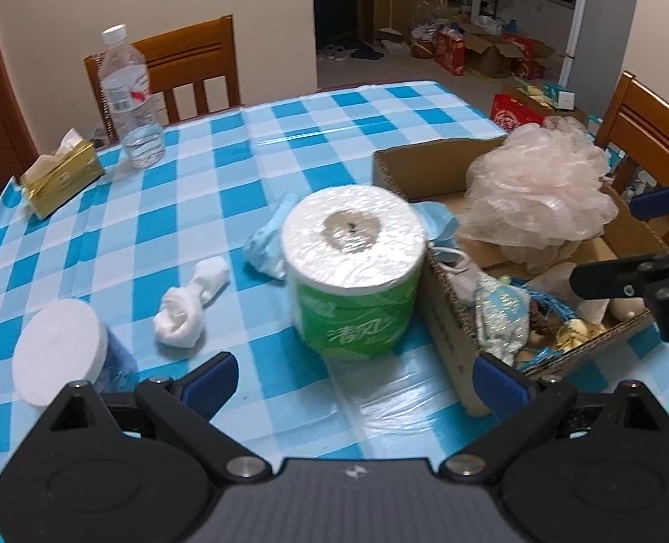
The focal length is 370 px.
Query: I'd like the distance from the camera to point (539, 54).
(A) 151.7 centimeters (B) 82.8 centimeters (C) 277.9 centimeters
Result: (C) 277.9 centimeters
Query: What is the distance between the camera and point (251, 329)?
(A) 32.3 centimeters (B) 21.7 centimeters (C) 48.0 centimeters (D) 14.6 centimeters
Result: (A) 32.3 centimeters
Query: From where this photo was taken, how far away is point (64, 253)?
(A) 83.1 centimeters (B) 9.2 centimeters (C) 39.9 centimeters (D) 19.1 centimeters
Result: (C) 39.9 centimeters
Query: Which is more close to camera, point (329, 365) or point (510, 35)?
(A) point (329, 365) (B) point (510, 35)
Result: (A) point (329, 365)
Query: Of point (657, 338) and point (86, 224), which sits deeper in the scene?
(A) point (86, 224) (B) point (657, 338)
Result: (A) point (86, 224)
